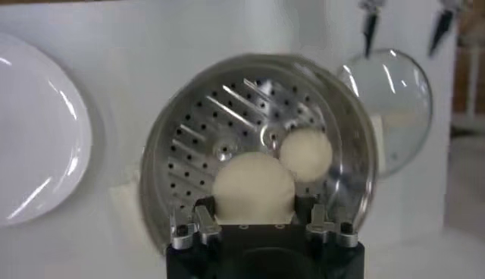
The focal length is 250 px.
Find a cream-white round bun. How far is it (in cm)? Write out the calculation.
Location: (305, 150)
Opposite edges: (290, 133), (324, 173)
Size in the image = √((324 − 290)² + (173 − 133)²) = 52 px
True size ≈ 7.2 cm
Depth = focal length × true size ÷ size in the image = 250 × 7.2 ÷ 52 = 34.6 cm
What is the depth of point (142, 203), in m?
0.27
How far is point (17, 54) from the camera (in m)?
0.39
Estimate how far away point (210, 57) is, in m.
0.47
